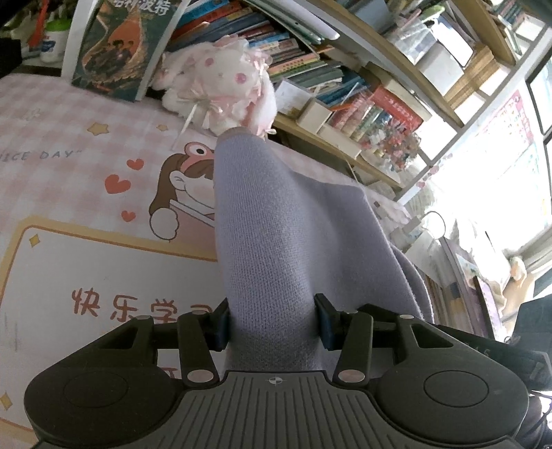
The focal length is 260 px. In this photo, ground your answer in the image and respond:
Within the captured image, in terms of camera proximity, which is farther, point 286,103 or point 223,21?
point 286,103

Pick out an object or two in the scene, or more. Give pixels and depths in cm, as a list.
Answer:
- pink checked desk mat (69, 138): 24.8 cm
- lavender knitted garment (276, 225): 13.9 cm

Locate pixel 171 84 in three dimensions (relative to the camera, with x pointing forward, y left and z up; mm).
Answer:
(361, 181, 267)

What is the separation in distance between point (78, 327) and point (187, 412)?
0.563 feet

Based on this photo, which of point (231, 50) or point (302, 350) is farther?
point (231, 50)

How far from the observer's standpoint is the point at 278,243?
0.132 metres

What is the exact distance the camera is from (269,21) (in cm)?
38.3

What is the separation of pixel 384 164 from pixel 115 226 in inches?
27.08

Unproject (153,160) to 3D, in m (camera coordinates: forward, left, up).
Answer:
(0.310, 0.167, 0.105)

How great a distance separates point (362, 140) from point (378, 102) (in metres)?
0.116

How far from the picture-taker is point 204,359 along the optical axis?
6.8 centimetres

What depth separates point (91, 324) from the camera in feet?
0.513

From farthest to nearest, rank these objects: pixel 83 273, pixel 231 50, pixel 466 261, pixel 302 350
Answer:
1. pixel 466 261
2. pixel 231 50
3. pixel 83 273
4. pixel 302 350

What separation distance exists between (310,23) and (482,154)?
1199 millimetres

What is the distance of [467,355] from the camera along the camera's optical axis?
0.058m

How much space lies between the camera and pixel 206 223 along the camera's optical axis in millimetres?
296

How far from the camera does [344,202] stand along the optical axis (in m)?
0.213

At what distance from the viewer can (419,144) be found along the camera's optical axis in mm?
630
